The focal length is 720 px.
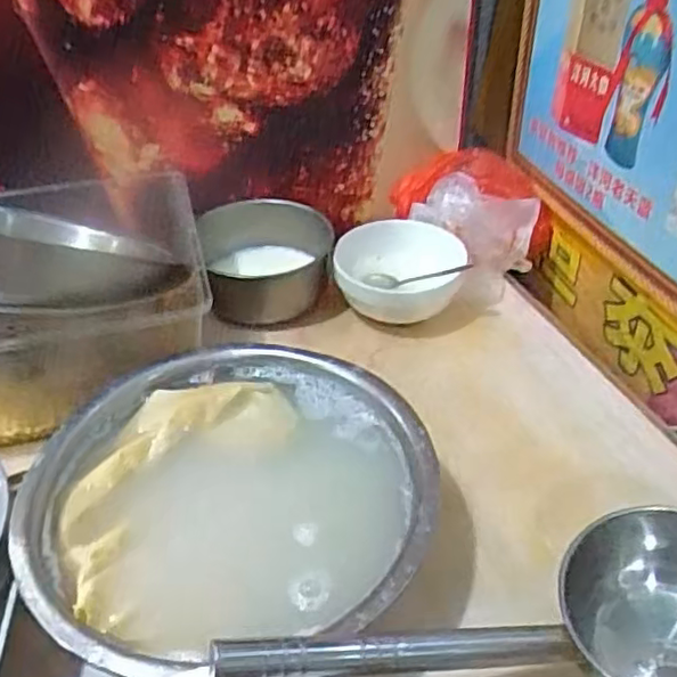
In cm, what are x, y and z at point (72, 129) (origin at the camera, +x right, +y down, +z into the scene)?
(-30.6, -24.0, 82.2)

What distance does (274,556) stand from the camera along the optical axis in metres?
0.517

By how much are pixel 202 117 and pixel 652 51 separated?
0.499 metres

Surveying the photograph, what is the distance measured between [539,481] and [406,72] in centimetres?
54.2

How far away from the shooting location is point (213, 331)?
845mm

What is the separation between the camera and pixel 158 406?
2.111ft

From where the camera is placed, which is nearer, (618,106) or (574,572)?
(574,572)

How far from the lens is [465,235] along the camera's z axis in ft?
2.993

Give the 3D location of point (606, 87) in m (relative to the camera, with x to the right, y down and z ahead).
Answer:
(0.305, -0.286, 0.813)

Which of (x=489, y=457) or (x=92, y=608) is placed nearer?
(x=92, y=608)

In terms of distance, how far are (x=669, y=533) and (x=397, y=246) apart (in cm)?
47.1

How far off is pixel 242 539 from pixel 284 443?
3.93 inches

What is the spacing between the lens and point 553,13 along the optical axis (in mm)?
895

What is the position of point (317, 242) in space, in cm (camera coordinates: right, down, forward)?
(-2.8, -12.6, 93.3)

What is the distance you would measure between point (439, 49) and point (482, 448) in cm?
51.6

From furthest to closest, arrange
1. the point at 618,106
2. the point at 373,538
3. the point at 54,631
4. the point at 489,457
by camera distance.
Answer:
the point at 618,106 → the point at 489,457 → the point at 373,538 → the point at 54,631

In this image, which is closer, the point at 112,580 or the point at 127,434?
the point at 112,580

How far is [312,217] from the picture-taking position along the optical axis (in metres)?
0.923

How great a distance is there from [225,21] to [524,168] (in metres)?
0.463

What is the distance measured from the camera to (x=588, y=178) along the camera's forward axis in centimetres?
86.1

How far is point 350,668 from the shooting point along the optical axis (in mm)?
437

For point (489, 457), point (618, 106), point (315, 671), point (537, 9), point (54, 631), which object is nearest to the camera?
point (315, 671)

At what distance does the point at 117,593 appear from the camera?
50.3 cm
